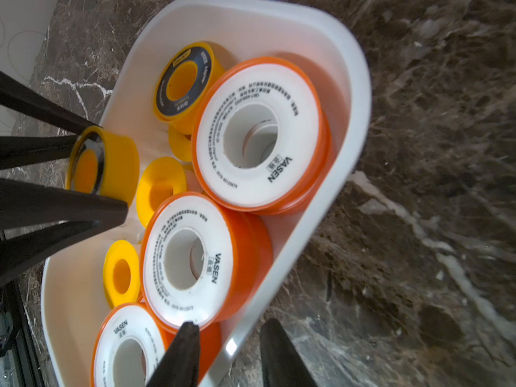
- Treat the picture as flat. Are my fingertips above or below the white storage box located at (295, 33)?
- In the picture, the fingertips are below the white storage box located at (295, 33).
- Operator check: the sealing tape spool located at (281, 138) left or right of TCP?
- It's right for the sealing tape spool located at (281, 138).
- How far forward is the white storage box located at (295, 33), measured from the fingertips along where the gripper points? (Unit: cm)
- Still 5.9 centimeters.
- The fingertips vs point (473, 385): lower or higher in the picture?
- In the picture, the fingertips appear higher than point (473, 385).
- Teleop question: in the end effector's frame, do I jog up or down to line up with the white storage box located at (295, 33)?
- To aim directly at the white storage box located at (295, 33), the end effector must shift, in its own frame, up.
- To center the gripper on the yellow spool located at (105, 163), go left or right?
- From what I can see, left.
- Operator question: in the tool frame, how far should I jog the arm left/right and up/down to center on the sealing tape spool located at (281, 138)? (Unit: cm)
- The alignment correction needed for the sealing tape spool located at (281, 138) in the tool frame is 2.4 centimeters right and 6.4 centimeters up.
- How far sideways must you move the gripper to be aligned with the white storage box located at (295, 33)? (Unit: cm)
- 2.8 centimeters right, approximately.
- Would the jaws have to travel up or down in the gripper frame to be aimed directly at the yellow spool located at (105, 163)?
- In gripper coordinates, pointing straight at the yellow spool located at (105, 163) requires the gripper to move up.
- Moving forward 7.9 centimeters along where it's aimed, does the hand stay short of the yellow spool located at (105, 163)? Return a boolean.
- false
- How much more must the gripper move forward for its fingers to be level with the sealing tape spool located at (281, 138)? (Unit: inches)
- 1.8 inches forward.
